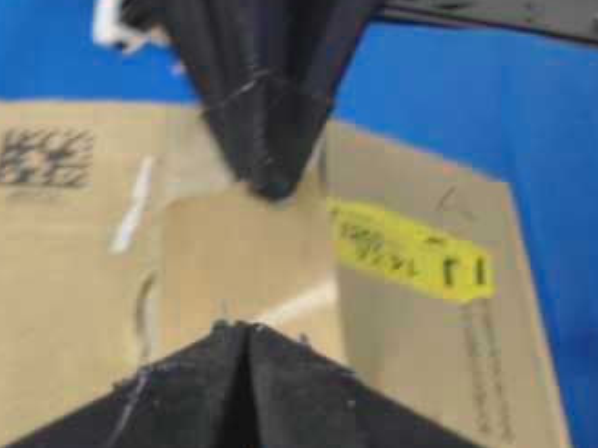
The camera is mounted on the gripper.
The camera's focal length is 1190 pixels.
Between point (254, 2) and point (119, 17), the more distant from the lens is point (119, 17).
Point (26, 274) appears at a camera distance of thirty-five centimetres.
From the lens, point (369, 53) is about seventy centimetres away.
Measured from the camera, point (480, 53) is seventy-three centimetres away.
Along the camera's viewing axis, point (423, 37) is seventy-three centimetres out.
The photo places point (274, 212) at a depth of twenty-nine centimetres.
